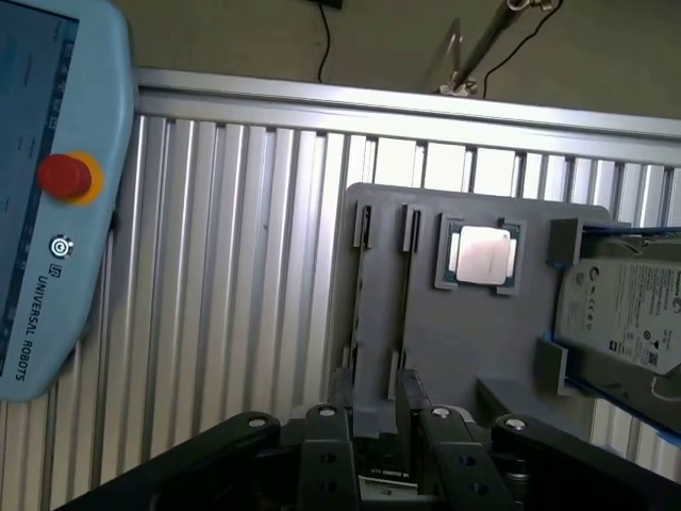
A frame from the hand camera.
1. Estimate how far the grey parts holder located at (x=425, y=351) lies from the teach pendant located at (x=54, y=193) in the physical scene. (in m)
0.284
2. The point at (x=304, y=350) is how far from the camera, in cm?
33.9
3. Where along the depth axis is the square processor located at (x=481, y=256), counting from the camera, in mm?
313
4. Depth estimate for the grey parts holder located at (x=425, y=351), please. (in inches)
13.0
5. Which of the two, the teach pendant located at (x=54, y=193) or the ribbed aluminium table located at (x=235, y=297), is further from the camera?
ribbed aluminium table
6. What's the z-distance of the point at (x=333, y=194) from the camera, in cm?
33.5
